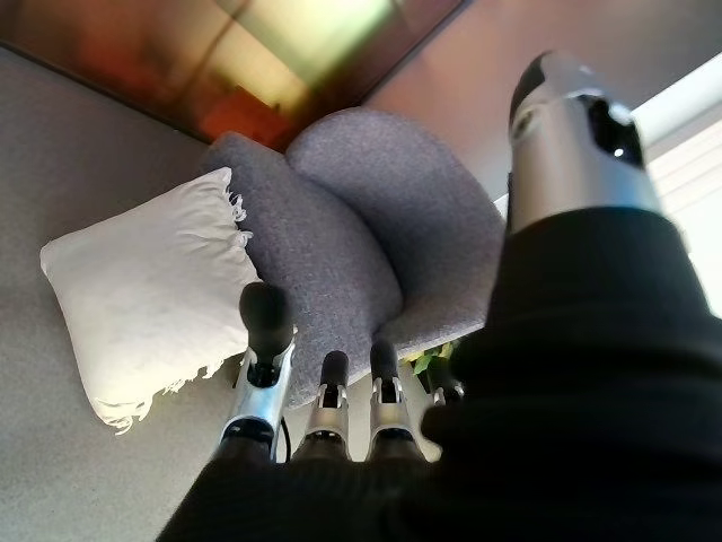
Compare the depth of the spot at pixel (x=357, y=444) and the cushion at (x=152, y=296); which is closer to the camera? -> Going with the cushion at (x=152, y=296).
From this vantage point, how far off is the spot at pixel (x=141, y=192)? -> Roughly 99.3 centimetres.
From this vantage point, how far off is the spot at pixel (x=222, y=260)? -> The camera is 63.3 centimetres from the spot at pixel (x=222, y=260).
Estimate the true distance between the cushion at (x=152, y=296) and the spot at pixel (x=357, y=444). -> Around 86.9 centimetres, point to point.
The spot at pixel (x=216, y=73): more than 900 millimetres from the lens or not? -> yes
